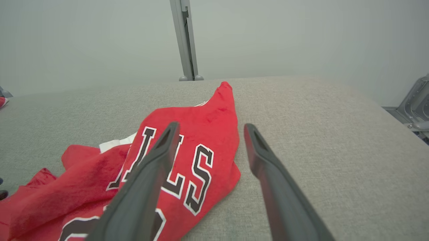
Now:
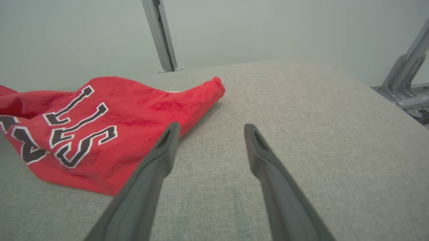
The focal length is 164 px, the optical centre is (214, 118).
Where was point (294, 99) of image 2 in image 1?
[311, 117]
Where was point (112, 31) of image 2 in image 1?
[142, 39]
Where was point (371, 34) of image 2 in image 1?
[390, 56]
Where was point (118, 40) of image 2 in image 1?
[147, 47]
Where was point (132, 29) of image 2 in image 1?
[160, 38]
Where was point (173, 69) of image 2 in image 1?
[193, 77]
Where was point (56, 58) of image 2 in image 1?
[88, 58]
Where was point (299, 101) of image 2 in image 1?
[316, 119]
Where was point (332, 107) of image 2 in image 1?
[347, 126]
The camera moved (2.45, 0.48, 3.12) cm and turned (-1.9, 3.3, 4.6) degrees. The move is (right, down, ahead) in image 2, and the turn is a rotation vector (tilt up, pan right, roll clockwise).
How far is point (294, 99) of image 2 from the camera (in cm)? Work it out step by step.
In image 1: (311, 117)
Lens distortion: small
Corrected for the turn = (311, 117) rotated by (1.9, -3.3, -4.6) degrees = (298, 105)
Shift in y = 105 − 99 = 6 px, too small to triangulate
Depth by eye ≈ 26.2 cm
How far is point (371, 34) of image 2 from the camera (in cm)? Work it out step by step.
In image 1: (390, 56)
Lens distortion: too large to triangulate
Depth by eye ≈ 61.6 cm
